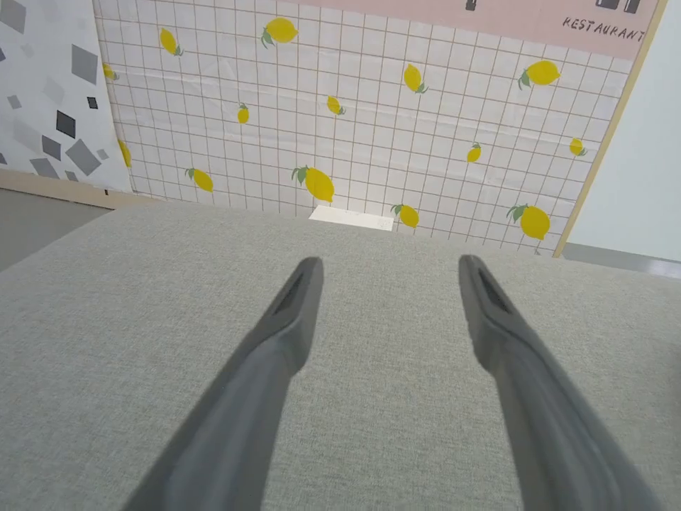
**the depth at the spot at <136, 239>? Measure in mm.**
391 mm

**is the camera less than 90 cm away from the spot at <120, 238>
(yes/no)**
yes

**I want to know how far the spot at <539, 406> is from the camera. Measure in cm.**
6.3 cm

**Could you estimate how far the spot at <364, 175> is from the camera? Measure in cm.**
91.9 cm

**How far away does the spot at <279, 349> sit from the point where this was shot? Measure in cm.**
8.0 cm

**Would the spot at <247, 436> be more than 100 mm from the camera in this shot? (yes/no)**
no

